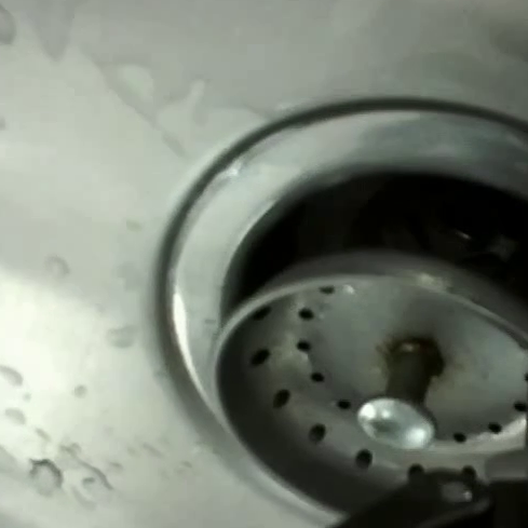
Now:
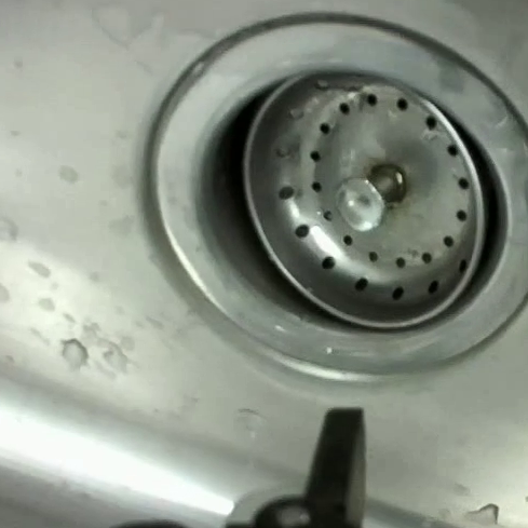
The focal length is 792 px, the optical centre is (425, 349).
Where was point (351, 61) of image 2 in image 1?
[457, 165]
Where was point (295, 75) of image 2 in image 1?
[374, 176]
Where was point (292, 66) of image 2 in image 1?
[374, 162]
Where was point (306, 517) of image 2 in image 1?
on the gripper
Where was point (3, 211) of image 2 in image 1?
out of view
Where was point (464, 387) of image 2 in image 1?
out of view
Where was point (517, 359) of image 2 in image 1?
out of view
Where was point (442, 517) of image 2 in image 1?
out of view
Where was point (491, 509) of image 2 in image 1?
out of view
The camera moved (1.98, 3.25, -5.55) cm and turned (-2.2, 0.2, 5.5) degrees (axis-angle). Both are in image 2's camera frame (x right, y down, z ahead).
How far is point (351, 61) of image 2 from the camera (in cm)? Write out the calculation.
Match in image 1: (457, 165)
Lens distortion: small
With the camera's turn undone = (457, 165) rotated by (2.2, -0.2, -5.5) degrees = (435, 131)
Shift in x = 435 - 351 = 84 px
Pixels from centre = 435 - 425 = 10 px
Depth = (focal length * move right - pixels from centre * move ahead) / shift = (792 * 1.98 - 10 * (-5.55)) / 84 = (1568.16 - (-55.5)) / 84 = 1623.66 / 84 = 19.3 cm
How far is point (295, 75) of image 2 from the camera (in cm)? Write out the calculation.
Match in image 1: (374, 176)
Lens distortion: small
With the camera's turn undone = (374, 176) rotated by (2.2, -0.2, -5.5) degrees = (353, 150)
Shift in y = 150 - 75 = 75 px
Pixels from centre = 150 - 349 = -199 px
Depth = (focal length * move down - pixels from centre * move ahead) / shift = (792 * 3.25 - (-199) * (-5.55)) / 75 = (2574 - 1104.45) / 75 = 1469.55 / 75 = 19.6 cm
